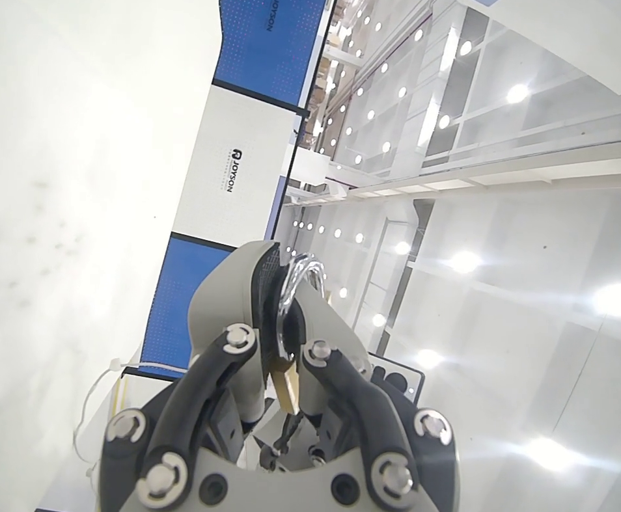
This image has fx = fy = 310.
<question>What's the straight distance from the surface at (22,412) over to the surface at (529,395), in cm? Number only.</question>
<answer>830.8</answer>
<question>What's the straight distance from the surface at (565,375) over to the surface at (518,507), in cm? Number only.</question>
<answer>287.7</answer>
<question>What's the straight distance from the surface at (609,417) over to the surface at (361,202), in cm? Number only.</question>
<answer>953.7</answer>
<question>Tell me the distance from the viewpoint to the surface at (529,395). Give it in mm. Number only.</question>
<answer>6415</answer>
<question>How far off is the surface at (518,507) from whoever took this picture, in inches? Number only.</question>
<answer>235.0</answer>
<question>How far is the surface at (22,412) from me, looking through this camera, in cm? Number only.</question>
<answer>19.0</answer>
